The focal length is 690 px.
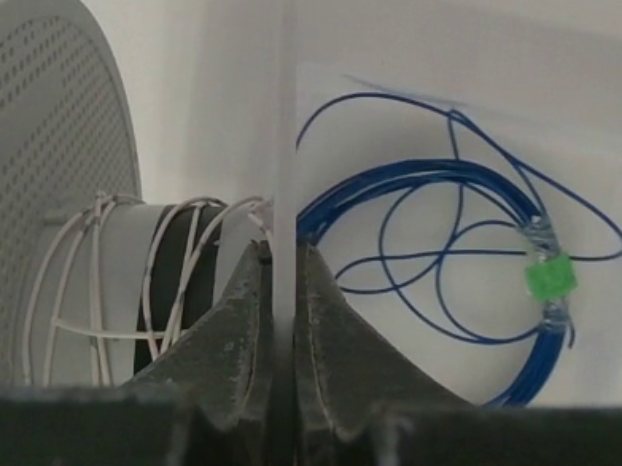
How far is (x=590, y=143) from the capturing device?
0.989ft

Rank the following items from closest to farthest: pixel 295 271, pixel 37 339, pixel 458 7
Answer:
pixel 295 271
pixel 37 339
pixel 458 7

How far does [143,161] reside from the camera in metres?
0.324

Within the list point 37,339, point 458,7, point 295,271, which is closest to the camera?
point 295,271

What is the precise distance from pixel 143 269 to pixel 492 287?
0.617ft

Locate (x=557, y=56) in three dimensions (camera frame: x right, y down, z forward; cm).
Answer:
(10.9, -7.8, 30.1)

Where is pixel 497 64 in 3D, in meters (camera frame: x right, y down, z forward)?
(0.083, -0.076, 0.304)

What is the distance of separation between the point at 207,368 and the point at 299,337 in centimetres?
1.6

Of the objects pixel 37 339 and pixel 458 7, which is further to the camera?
pixel 458 7

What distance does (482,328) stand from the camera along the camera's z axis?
12.14 inches

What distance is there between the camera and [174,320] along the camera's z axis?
154 millimetres

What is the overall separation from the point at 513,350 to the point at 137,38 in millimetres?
224

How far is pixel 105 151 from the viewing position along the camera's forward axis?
0.198 meters

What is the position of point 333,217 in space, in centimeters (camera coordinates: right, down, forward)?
(1.0, -0.8, 31.1)

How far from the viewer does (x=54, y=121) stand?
16.2 centimetres

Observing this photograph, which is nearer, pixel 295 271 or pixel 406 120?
pixel 295 271

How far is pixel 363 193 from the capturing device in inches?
12.18

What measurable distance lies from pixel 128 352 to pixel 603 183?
0.228 meters

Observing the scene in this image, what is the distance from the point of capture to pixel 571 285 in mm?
298

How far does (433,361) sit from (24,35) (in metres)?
0.226

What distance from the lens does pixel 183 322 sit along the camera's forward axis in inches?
6.14

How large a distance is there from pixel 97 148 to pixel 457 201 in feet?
0.558

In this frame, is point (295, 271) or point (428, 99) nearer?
point (295, 271)
